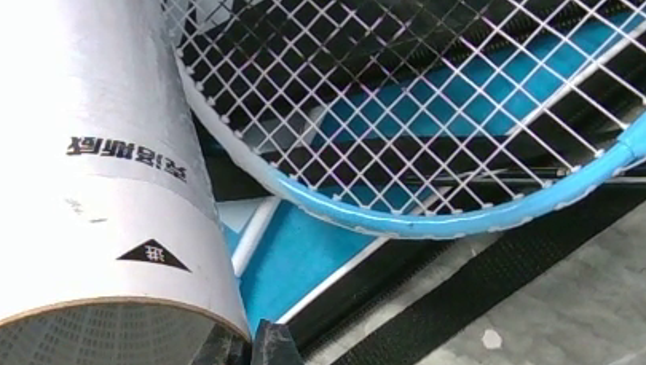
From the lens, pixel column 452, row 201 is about 23.1 centimeters away.
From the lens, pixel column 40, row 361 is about 14.6 centimeters away.
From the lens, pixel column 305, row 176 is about 25.2 centimeters away.
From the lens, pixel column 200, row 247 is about 13.5 centimeters away.
